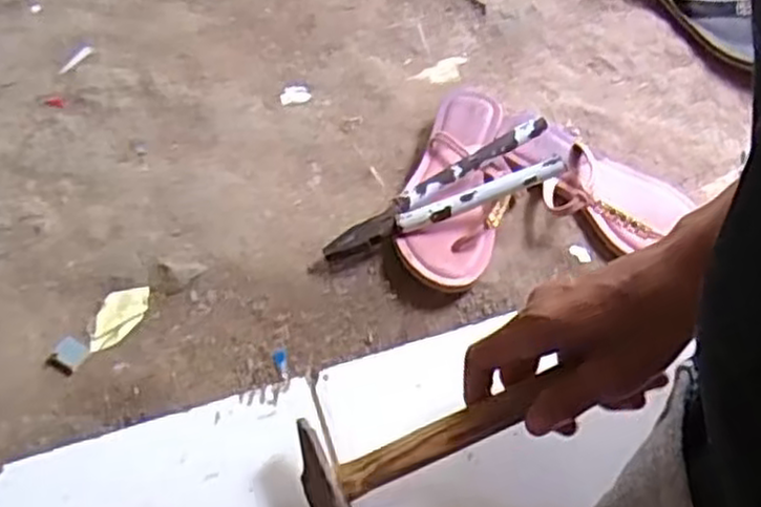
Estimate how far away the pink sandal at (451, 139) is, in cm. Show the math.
Edges: (477, 91), (432, 290)
Physical size across the view ≈ 18.8 cm
Size in pixels = √((477 − 432)² + (290 − 91)²) = 204 px
Focal length ≈ 790 px
Distance = focal length × physical size / size in pixels = 790 × 18.8 / 204 = 72.8 cm
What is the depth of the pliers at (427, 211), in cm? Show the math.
Edges: (335, 238), (539, 135)
Physical size across the view ≈ 19.9 cm
Size in pixels = √((539 − 335)² + (238 − 135)²) = 229 px
Distance = focal length × physical size / size in pixels = 790 × 19.9 / 229 = 68.7 cm
